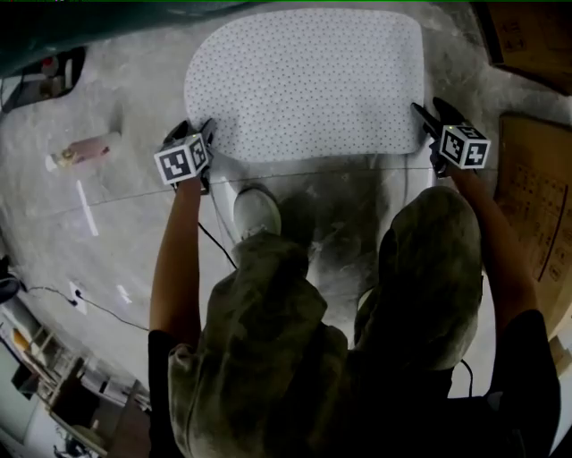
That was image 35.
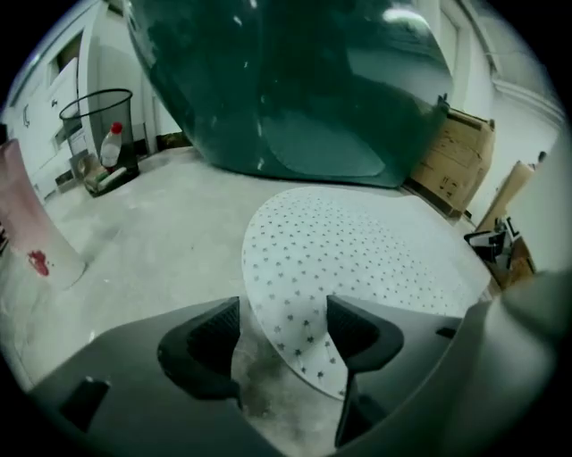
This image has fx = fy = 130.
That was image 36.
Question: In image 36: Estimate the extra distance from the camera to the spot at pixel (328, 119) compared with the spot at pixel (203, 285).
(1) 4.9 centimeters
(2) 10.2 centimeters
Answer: (2)

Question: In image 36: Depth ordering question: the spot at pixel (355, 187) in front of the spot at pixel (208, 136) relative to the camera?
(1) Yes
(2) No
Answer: (2)

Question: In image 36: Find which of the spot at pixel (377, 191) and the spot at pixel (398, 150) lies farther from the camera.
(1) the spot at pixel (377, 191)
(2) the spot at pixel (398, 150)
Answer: (1)

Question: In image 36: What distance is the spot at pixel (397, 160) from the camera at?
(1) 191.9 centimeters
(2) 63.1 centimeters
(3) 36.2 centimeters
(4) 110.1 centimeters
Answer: (3)

